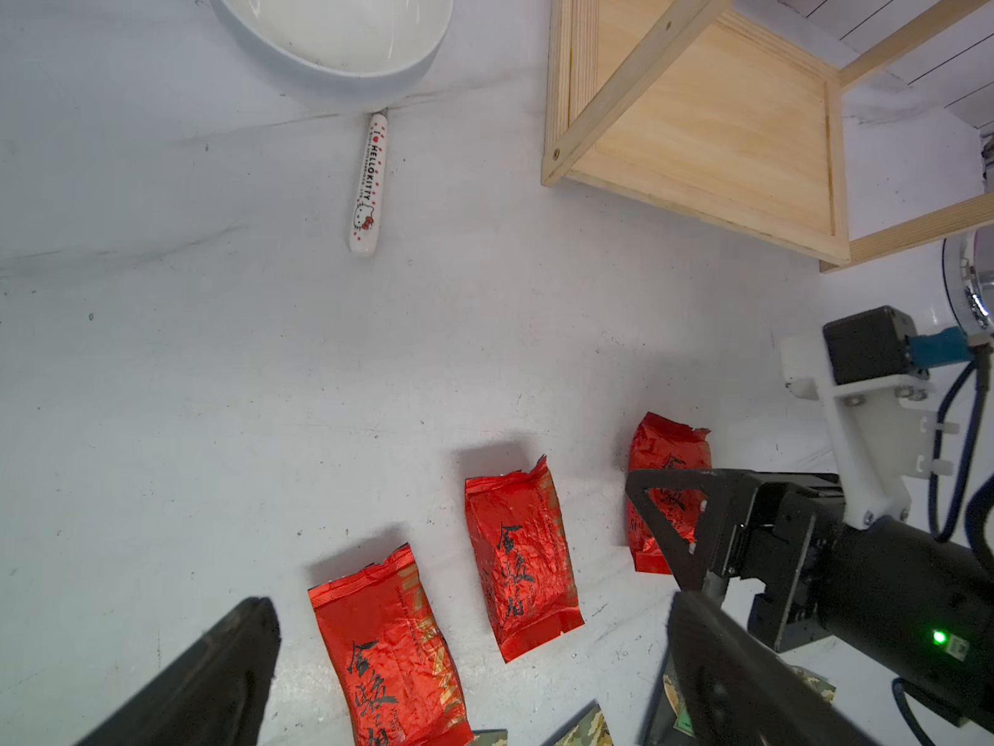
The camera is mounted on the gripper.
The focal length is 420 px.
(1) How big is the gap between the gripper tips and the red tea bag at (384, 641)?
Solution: 6 inches.
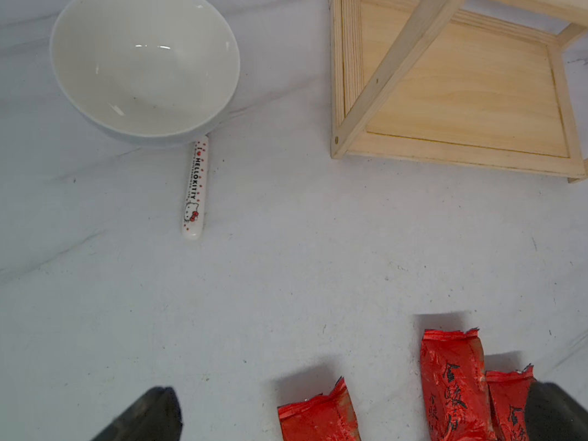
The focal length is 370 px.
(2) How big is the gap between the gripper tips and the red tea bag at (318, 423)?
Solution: 8 inches.
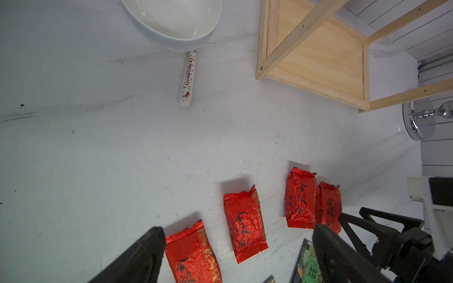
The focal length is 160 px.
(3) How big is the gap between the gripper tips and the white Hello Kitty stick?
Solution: 8 inches.
